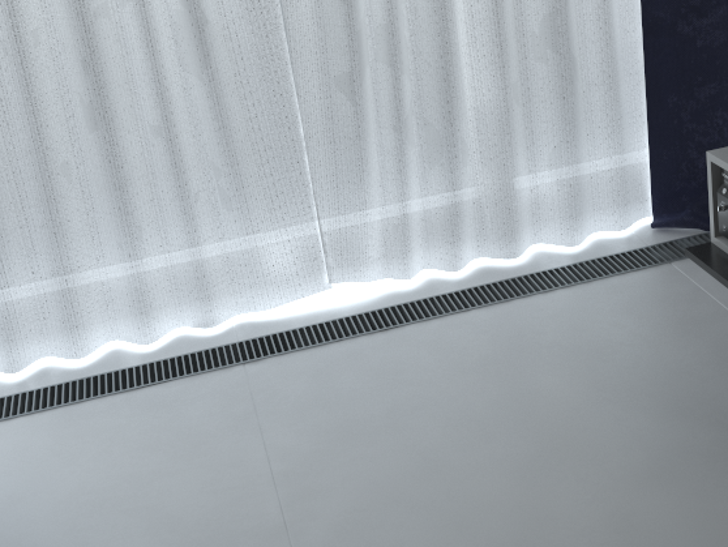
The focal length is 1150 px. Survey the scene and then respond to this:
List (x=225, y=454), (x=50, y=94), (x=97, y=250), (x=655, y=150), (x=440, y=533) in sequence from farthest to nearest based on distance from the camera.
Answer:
1. (x=655, y=150)
2. (x=97, y=250)
3. (x=50, y=94)
4. (x=225, y=454)
5. (x=440, y=533)

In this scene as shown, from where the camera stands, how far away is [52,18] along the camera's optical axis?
256cm

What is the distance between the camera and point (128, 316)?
2847 millimetres

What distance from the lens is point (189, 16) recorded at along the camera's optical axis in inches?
101

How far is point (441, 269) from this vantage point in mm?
2991

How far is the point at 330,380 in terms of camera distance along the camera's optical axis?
8.55 feet

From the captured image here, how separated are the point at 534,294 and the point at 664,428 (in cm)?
64

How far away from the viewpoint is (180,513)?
2.24 m

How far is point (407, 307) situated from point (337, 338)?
0.72 ft

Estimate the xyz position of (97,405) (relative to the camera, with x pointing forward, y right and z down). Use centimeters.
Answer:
(265, -60, 29)

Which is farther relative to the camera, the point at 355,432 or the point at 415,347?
the point at 415,347

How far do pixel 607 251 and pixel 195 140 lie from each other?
109 cm

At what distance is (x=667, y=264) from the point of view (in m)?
2.88

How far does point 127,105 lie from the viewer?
2661mm

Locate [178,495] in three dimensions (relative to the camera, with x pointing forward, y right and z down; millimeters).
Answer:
(2297, -359, 422)

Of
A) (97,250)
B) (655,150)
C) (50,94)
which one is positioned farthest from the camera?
(655,150)

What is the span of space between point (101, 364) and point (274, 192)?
586 mm

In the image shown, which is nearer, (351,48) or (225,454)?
(225,454)

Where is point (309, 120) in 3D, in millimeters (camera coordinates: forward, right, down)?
(2760, -131, -368)

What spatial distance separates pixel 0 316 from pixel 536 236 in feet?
4.47

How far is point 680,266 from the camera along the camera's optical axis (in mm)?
2857

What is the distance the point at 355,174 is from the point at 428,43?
0.37m

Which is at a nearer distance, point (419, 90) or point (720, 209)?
point (720, 209)
